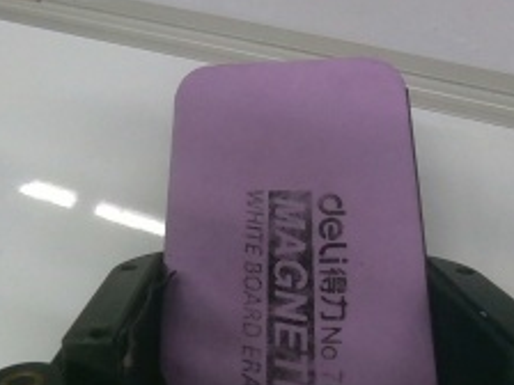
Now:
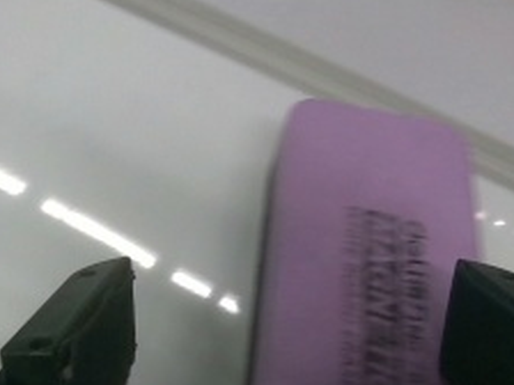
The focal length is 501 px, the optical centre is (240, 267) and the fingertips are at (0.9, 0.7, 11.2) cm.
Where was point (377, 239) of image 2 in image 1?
[284, 226]
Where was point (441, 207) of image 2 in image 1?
[370, 171]
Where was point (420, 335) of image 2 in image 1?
[338, 338]
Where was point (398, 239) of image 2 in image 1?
[311, 221]
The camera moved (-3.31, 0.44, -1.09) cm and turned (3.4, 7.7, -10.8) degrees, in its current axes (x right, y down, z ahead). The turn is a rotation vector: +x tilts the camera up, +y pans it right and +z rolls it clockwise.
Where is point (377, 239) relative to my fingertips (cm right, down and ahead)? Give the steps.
In image 1: (284, 226)
Lens distortion: small
Without the rotation = (284, 226) rotated by (-3.4, -7.7, 10.8) degrees = (221, 258)
Disparity in x = 221 − 377 = -156 px
Pixels from centre = 221 − 240 = -19 px
Depth = (focal length × move right − pixels from centre × move ahead) / disparity = (501 × (-3.31) − (-19) × (-1.09)) / (-156) = (-1658.31 − 20.71) / (-156) = -1679.02 / (-156) = 10.8 cm
Right of the camera = (x − centre x) × depth / focal length = (377 − 240) × 10.8 / 501 = 3.0 cm
Down from the camera = (y − centre y) × depth / focal length = (239 − 267) × 10.8 / 501 = -0.6 cm
From the fingertips = (right, down, depth) − fingertips = (3.0, -0.6, 10.8) − (0.9, 0.7, 11.2) = (2.1, -1.3, -0.4) cm
Would the fingertips close on that exact spot? maybe
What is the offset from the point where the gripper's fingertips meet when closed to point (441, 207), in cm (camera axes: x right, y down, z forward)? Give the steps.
In image 1: (370, 171)
Lens distortion: small
Without the rotation = (370, 171) rotated by (-3.4, -7.7, 10.8) degrees = (312, 222)
Disparity in x = 312 − 441 = -129 px
Pixels from centre = 312 − 240 = 72 px
Depth = (focal length × move right − pixels from centre × move ahead) / disparity = (501 × (-3.31) − 72 × (-1.09)) / (-129) = (-1658.31 − (-78.48)) / (-129) = -1579.83 / (-129) = 12.2 cm
Right of the camera = (x − centre x) × depth / focal length = (441 − 240) × 12.2 / 501 = 4.9 cm
Down from the camera = (y − centre y) × depth / focal length = (207 − 267) × 12.2 / 501 = -1.5 cm
From the fingertips = (right, down, depth) − fingertips = (4.9, -1.5, 12.2) − (0.9, 0.7, 11.2) = (4.0, -2.2, 1.0) cm
Would the fingertips close on that exact spot? no
